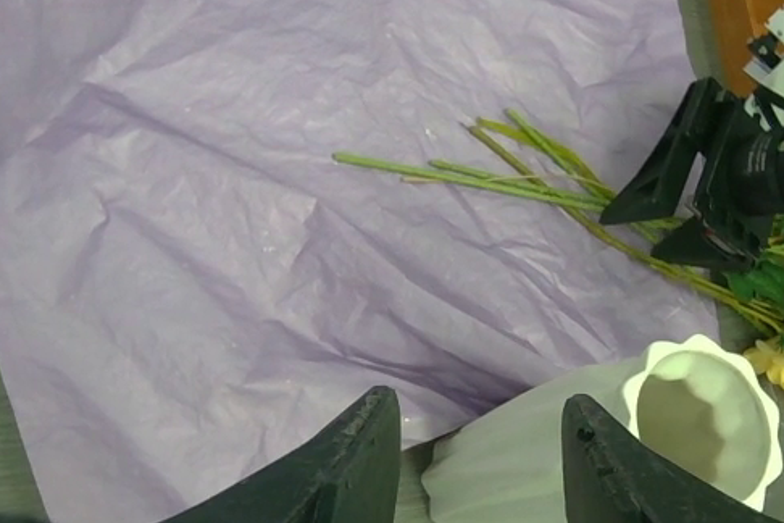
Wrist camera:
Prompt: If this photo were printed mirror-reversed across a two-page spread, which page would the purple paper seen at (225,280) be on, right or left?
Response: Right

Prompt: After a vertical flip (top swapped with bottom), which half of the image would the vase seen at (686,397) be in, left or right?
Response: Right

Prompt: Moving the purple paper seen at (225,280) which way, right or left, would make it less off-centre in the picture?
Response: Right

